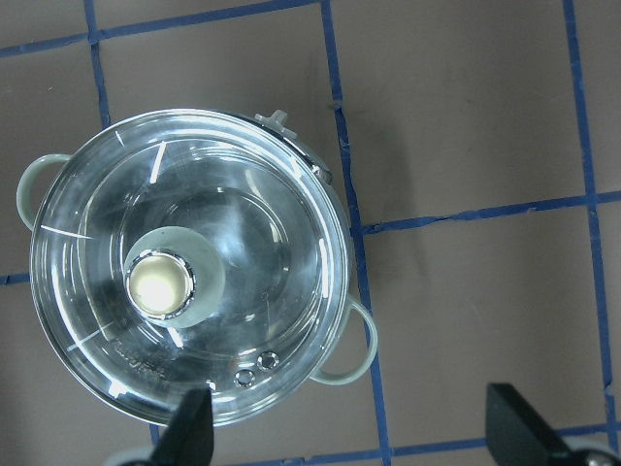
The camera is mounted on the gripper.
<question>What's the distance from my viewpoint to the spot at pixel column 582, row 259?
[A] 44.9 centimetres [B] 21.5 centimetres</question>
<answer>A</answer>
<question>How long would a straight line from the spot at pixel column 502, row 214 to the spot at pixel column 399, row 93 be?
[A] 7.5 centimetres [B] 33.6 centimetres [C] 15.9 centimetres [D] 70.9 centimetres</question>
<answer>C</answer>
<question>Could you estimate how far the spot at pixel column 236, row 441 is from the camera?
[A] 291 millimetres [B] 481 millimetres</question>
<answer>B</answer>
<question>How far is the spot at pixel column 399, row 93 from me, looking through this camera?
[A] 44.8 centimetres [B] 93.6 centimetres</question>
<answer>A</answer>
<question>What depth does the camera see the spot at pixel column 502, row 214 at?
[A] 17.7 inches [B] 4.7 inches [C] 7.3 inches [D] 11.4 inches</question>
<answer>A</answer>
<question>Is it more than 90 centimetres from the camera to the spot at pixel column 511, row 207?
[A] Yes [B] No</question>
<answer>B</answer>
